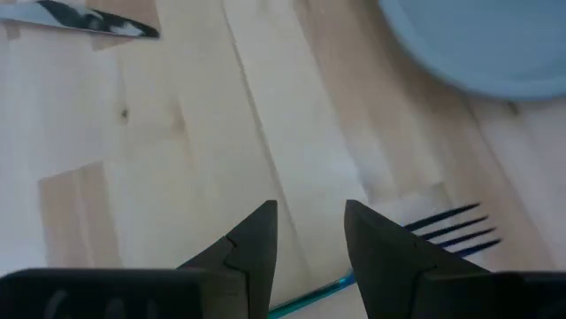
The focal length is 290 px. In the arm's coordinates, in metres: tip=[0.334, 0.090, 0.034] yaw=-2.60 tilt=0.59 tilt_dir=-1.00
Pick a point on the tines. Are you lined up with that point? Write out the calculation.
Tines: pixel (451, 229)
Where the gripper would land: (304, 216)
Error right in the picture: about 0.079 m
Error up in the picture: about -0.007 m
Picture right, in the arm's axes = (cos(yaw), sin(yaw)) = (cos(-2.60), sin(-2.60)) = (-0.857, -0.516)
Picture up, in the arm's axes = (-sin(yaw), cos(yaw)) = (0.516, -0.857)
Move = error right * picture right + error up * picture up = 0.079 * (-0.857, -0.516) + (-0.007) * (0.516, -0.857) = (-0.071, -0.035) m
New position = tip + move = (0.334, 0.090) + (-0.071, -0.035) = (0.263, 0.055) m
Distance to move = sqrt((-0.071)^2 + (-0.035)^2) = 0.079 m
Lined up (within 0.02 m)? 0.079 >= 0.02, so no
